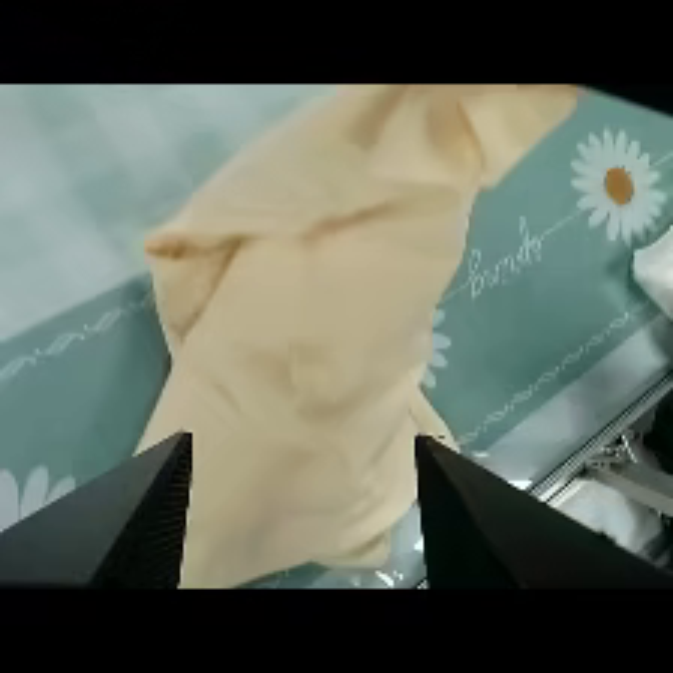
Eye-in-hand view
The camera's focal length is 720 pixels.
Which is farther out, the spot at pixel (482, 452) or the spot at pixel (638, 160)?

The spot at pixel (638, 160)

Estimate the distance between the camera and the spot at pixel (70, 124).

49.5 cm

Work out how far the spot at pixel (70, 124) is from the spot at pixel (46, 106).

1.9 cm

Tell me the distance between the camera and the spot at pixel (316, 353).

54.7 cm

